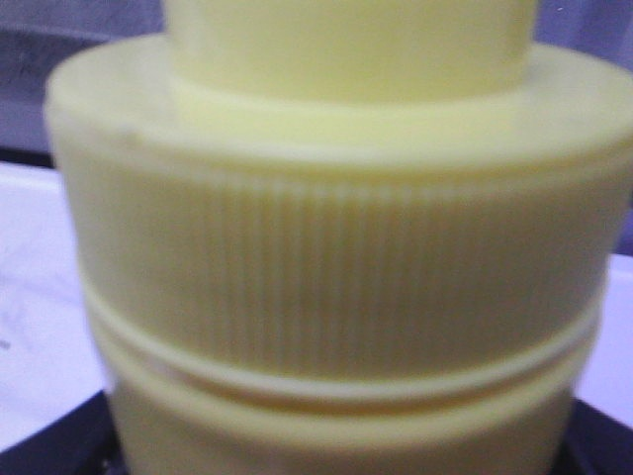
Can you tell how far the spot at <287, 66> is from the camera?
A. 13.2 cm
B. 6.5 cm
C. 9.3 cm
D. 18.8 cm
C.
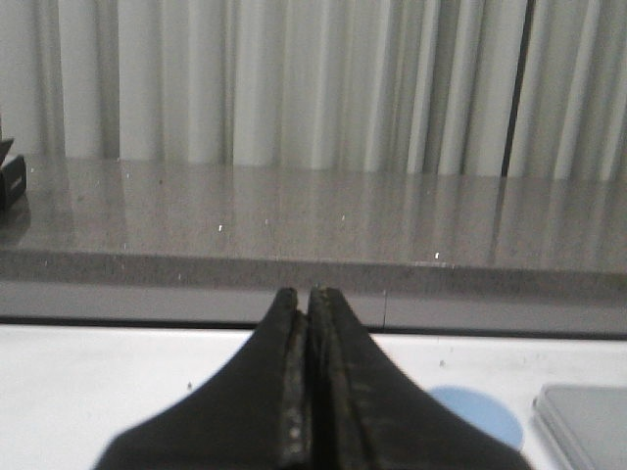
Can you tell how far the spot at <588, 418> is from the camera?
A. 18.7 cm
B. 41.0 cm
B.
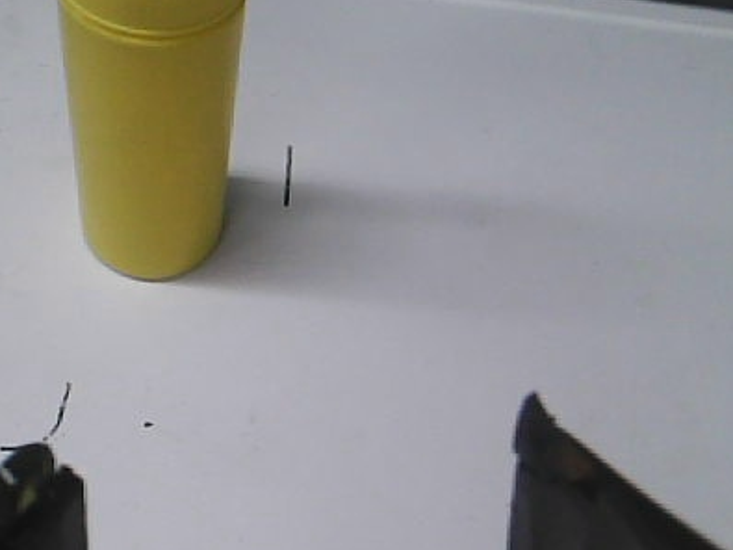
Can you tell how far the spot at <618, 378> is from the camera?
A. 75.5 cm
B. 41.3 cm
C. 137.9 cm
B.
